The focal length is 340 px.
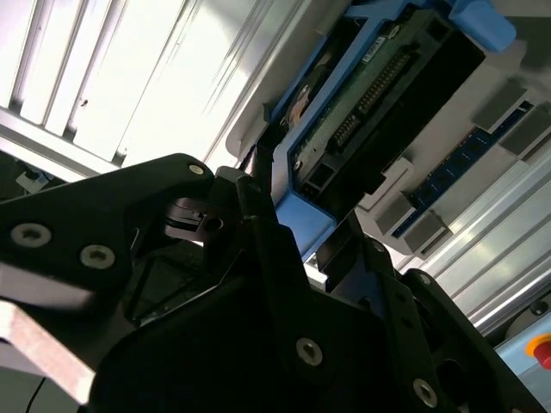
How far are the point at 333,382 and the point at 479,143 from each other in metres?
0.249

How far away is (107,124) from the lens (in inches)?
10.39

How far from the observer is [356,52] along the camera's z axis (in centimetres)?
13.5

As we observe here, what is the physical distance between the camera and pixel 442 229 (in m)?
0.286

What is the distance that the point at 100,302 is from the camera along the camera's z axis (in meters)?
0.062

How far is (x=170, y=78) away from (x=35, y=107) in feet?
0.351

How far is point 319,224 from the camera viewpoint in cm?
12.5

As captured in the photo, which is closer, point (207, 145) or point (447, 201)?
point (207, 145)

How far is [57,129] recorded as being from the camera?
0.866 feet

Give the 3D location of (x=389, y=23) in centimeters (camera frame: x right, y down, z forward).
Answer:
(4.2, -6.6, 12.3)

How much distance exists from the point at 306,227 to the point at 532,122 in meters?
0.230

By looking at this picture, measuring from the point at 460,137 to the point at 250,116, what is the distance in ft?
0.543

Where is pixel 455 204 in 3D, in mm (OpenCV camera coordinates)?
(161, 0, 301)

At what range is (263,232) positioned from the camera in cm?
9.2

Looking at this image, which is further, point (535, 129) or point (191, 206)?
point (535, 129)

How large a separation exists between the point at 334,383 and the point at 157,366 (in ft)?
0.110

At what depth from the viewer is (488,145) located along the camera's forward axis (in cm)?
24.5

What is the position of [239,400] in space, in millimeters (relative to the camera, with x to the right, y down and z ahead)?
(-6, 34, 59)

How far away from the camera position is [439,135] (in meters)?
0.267

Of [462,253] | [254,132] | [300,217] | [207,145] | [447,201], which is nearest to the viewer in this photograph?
[300,217]

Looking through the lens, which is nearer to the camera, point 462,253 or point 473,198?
point 473,198

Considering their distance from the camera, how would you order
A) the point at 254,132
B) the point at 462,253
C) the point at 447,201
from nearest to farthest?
1. the point at 254,132
2. the point at 447,201
3. the point at 462,253

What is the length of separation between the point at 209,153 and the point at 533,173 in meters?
0.281
